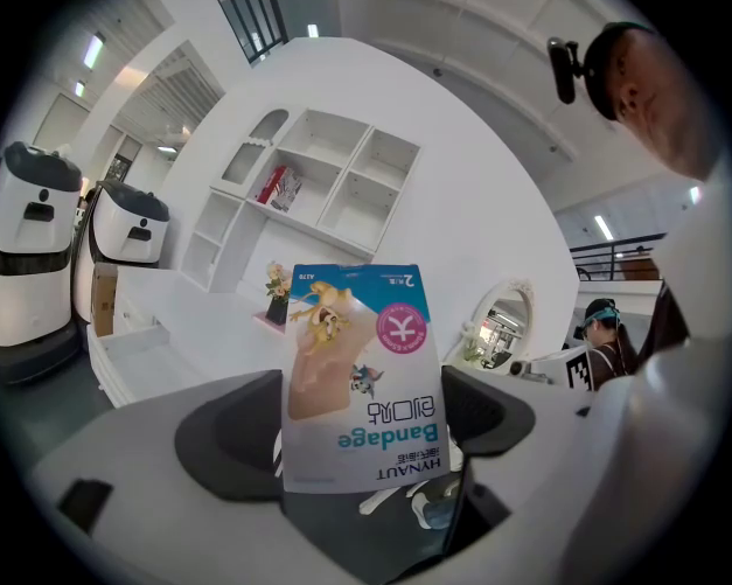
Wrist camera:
<question>Please tell me whether the box at x=361, y=374 or pixel x=440, y=273 is farther from the camera. Tell me briefly.</question>
<answer>Pixel x=440, y=273, I'd say.</answer>
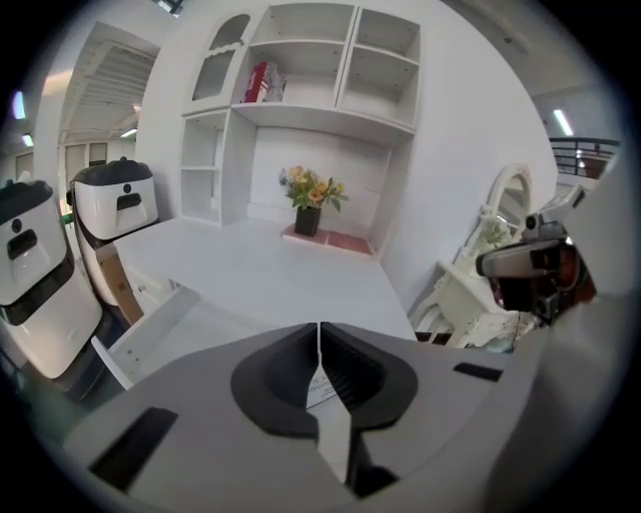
<question>Please tell me whether pixel x=439, y=167 or pixel x=224, y=301 is farther from the camera. Tell me briefly.</question>
<answer>Pixel x=439, y=167, I'd say.</answer>
